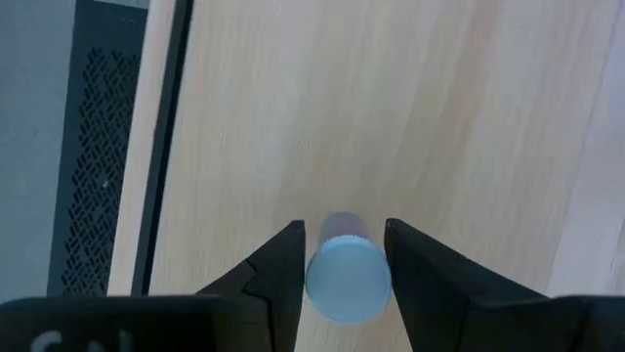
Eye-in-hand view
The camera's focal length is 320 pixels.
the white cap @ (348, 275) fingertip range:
20 millimetres.
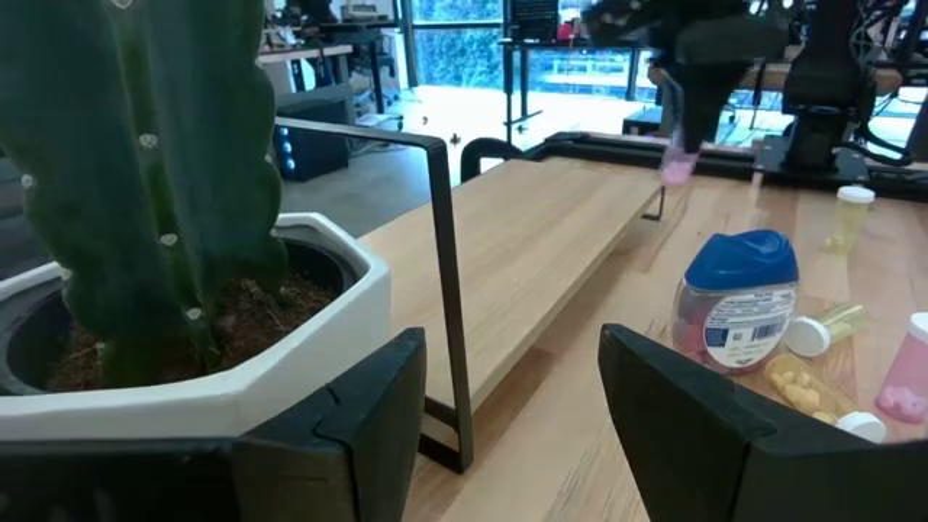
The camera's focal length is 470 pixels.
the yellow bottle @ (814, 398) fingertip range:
267 millimetres.
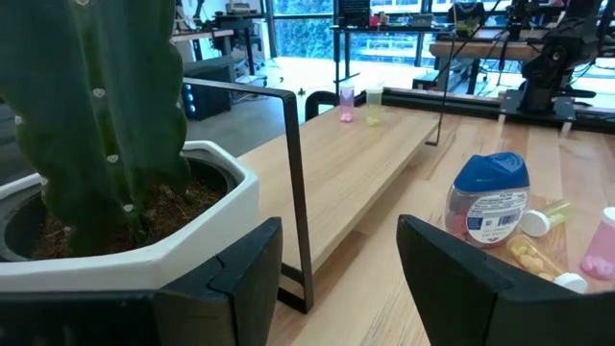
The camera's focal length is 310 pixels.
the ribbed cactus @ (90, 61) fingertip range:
108 millimetres.
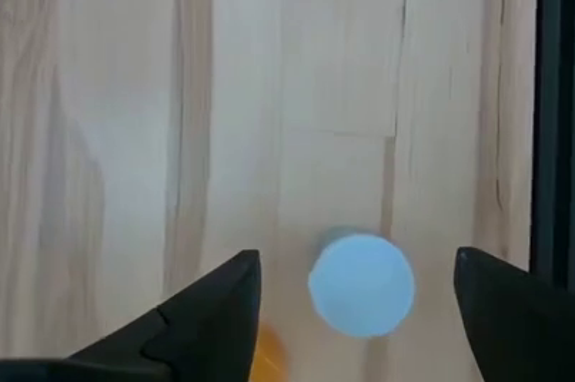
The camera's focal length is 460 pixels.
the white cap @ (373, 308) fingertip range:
19 millimetres.
